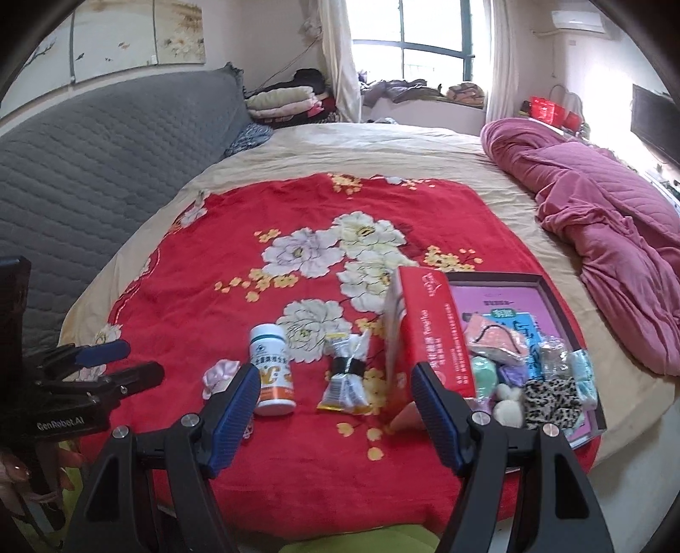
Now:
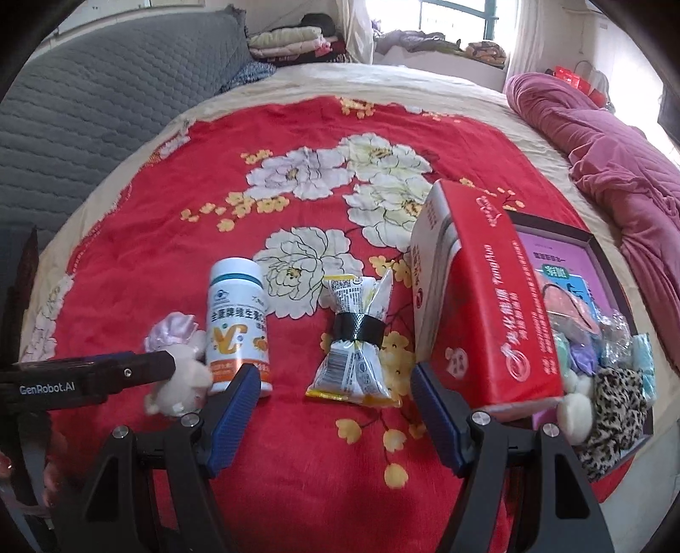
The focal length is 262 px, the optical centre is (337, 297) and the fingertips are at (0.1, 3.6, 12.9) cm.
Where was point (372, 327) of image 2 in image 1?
[357, 366]
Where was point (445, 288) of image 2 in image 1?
[397, 339]
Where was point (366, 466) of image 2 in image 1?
[356, 449]
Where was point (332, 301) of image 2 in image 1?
[331, 350]
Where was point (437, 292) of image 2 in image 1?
[395, 342]
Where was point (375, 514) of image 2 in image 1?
[363, 478]
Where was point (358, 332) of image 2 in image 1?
[348, 368]
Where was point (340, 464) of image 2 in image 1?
[339, 450]
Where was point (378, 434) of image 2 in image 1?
[364, 431]
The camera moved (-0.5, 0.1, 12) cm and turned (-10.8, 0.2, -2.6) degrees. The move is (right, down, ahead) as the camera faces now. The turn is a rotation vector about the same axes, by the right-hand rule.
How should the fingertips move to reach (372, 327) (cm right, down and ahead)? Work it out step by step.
Match in image 1: (357, 366)
Lens distortion: small
Corrected for the turn = (357, 366) rotated by (10.8, -0.2, 2.6) degrees = (354, 316)
Disparity in x = 354 − 372 = -18 px
Pixels from centre = 354 − 337 = 17 px
Depth = (focal length × move right − pixels from centre × move ahead) ÷ disparity = (262 × (-0.5) − 17 × 12) ÷ (-18) = (-131 − 204) ÷ (-18) = -335 ÷ (-18) = 18.6 cm
Right of the camera = (x − centre x) × depth ÷ focal length = (372 − 337) × 18.6 ÷ 262 = 2.5 cm
Down from the camera = (y − centre y) × depth ÷ focal length = (327 − 297) × 18.6 ÷ 262 = 2.1 cm
Offset = (right, down, depth) − fingertips = (2.5, 2.1, 18.6) − (0.1, 3.6, 12.9) = (2.4, -1.5, 5.7) cm
Between the fingers? no
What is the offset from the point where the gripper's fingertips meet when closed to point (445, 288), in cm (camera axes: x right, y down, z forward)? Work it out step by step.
Match in image 1: (397, 339)
Lens distortion: small
Corrected for the turn = (397, 339) rotated by (10.8, -0.2, 2.6) degrees = (394, 292)
Disparity in x = 394 − 445 = -51 px
Pixels from centre = 394 − 337 = 57 px
Depth = (focal length × move right − pixels from centre × move ahead) ÷ disparity = (262 × (-0.5) − 57 × 12) ÷ (-51) = (-131 − 684) ÷ (-51) = -815 ÷ (-51) = 16.0 cm
Right of the camera ≈ 7.0 cm
Down from the camera ≈ -0.6 cm
Offset = (right, down, depth) − fingertips = (7.0, -0.6, 16.0) − (0.1, 3.6, 12.9) = (6.9, -4.2, 3.1) cm
Between the fingers? no
